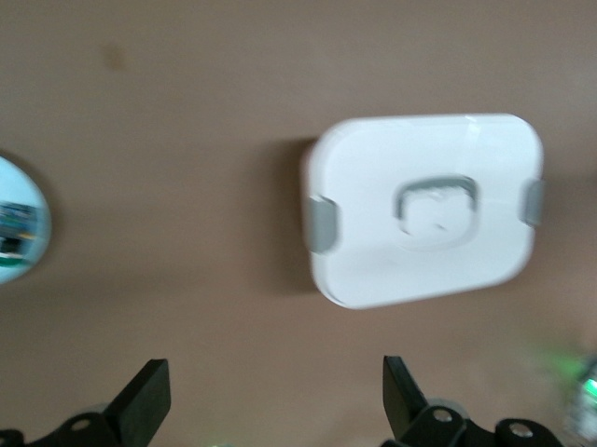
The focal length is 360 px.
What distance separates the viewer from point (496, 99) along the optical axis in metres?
0.623

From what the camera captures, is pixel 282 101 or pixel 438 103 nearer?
pixel 282 101

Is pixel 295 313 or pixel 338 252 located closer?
pixel 338 252

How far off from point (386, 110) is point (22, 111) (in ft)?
1.651

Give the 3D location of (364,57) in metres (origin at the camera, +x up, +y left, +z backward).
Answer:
(0.259, -0.095, -0.547)

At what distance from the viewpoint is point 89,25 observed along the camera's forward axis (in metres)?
0.446

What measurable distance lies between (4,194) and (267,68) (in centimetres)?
38.6

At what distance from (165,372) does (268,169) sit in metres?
0.428

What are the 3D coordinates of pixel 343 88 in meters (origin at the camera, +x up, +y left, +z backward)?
(0.212, -0.064, -0.550)

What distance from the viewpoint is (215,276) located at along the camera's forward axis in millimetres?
566

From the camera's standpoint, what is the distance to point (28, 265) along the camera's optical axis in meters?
0.477

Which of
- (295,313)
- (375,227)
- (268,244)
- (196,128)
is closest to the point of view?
(375,227)

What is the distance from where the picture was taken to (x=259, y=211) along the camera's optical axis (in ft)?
1.839

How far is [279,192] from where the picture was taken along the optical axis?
561 mm

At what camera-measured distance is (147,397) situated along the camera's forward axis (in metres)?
0.129

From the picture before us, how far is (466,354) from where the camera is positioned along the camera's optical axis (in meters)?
0.750

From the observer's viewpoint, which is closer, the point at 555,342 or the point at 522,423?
the point at 522,423

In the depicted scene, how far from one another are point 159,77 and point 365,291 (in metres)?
0.394

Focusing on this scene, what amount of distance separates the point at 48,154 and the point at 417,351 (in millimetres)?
699

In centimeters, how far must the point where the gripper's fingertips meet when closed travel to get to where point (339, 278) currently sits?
29.7

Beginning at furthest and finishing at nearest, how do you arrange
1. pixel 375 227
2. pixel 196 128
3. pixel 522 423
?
pixel 196 128
pixel 375 227
pixel 522 423

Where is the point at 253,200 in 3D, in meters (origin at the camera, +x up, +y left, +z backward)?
(0.041, 0.074, -0.554)

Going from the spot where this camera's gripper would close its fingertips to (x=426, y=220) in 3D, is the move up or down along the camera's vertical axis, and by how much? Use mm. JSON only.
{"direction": "up", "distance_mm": 72}

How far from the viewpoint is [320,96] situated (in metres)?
0.543

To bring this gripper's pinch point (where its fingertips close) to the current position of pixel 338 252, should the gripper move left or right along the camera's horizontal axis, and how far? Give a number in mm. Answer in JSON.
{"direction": "right", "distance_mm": 55}

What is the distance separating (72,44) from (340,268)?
1.433 feet

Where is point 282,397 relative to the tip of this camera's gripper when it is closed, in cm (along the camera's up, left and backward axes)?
(-24.6, 2.5, -48.9)
